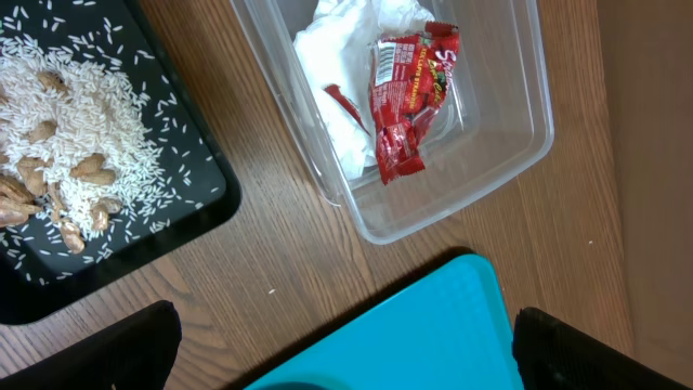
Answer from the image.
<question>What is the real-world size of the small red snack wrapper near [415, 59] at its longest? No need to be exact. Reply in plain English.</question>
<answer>Measured along its longest side, the small red snack wrapper near [415, 59] is about 4 inches.</answer>
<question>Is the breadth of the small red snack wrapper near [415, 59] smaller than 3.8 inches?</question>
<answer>yep</answer>
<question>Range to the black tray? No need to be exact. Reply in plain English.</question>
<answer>In this image, the depth of the black tray is roughly 11 inches.</answer>
